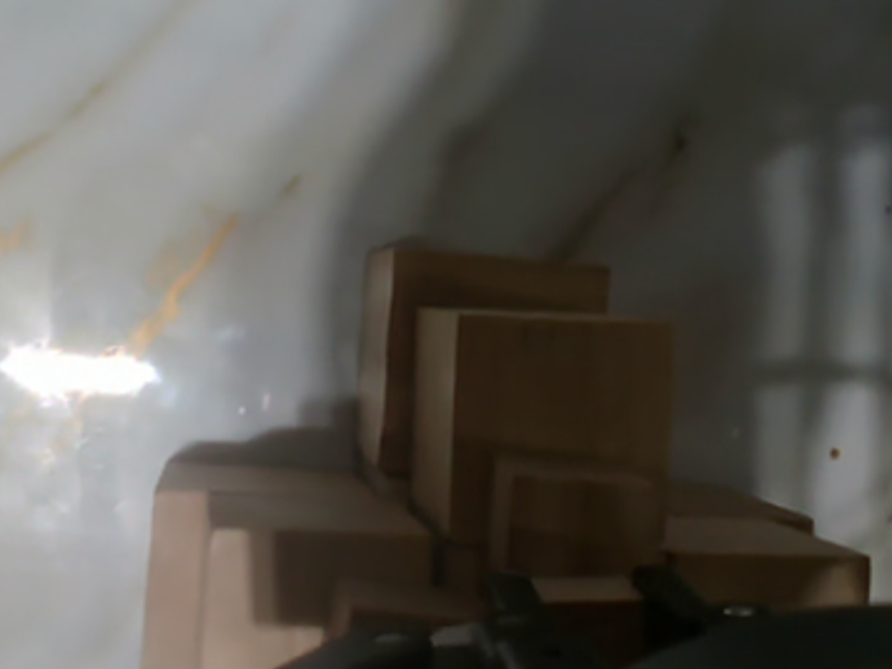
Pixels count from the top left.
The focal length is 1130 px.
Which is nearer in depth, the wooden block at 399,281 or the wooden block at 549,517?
the wooden block at 549,517
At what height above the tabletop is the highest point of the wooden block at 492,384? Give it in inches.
4.4 in
